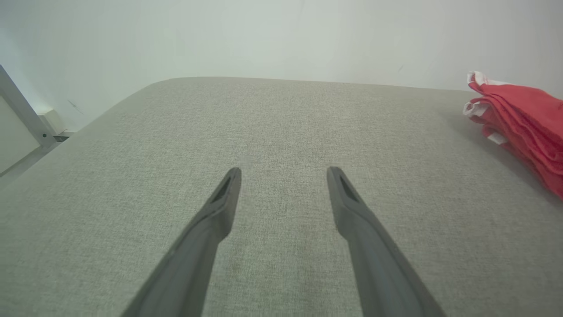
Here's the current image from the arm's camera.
[INFO] the point at (x=283, y=105) distance to camera: 0.320 m
[INFO] the point at (x=179, y=108) camera depth: 0.324 m
[INFO] depth reading for the point at (x=132, y=267): 0.154 m
[INFO] the point at (x=126, y=270) depth estimate: 0.152 m
[INFO] depth reading for the point at (x=357, y=91): 0.379 m
[INFO] the point at (x=318, y=195) depth: 0.196 m
